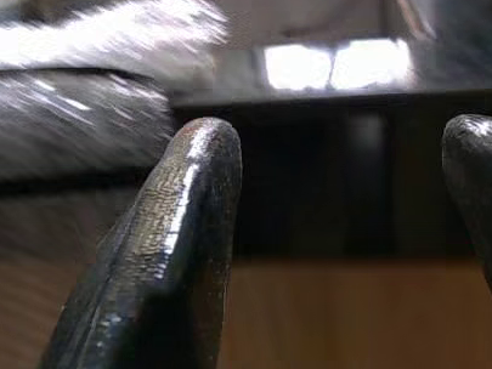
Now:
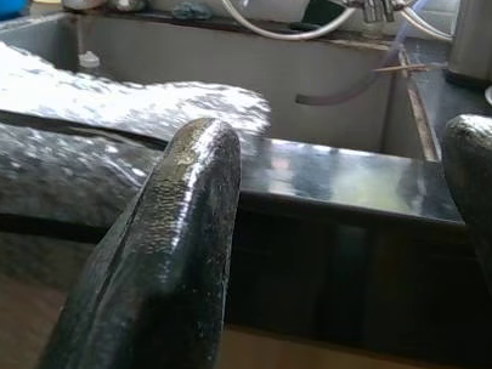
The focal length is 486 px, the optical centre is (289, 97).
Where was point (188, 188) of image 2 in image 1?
on the gripper
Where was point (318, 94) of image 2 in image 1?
[306, 22]
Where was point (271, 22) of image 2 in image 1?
out of view
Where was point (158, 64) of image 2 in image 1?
hidden
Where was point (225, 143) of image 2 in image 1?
on the gripper
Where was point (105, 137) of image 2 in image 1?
[44, 77]
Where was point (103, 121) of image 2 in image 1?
[41, 61]
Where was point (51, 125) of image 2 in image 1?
out of view
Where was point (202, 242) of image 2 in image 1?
on the gripper
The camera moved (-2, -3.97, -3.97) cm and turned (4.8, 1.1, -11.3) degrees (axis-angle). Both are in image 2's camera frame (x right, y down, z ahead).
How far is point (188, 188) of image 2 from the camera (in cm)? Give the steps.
In image 1: it moves with the camera, so can't triangulate
Depth ≈ 7.0 cm
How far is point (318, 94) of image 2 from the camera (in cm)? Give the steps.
In image 1: (306, 22)
Lens distortion: small
Without the rotation = (306, 22) rotated by (-4.8, -1.1, 11.3) degrees = (307, 67)
Parallax in y = 67 - 94 = -27 px
Pixels from centre = 67 - 97 = -30 px
Depth = (focal length × move down - pixels from centre × move ahead) / parallax = (486 × (-3.97) - (-30) × (-3.97)) / (-27) = (-1929.42 - 119.1) / (-27) = -2048.52 / (-27) = 75.9 cm
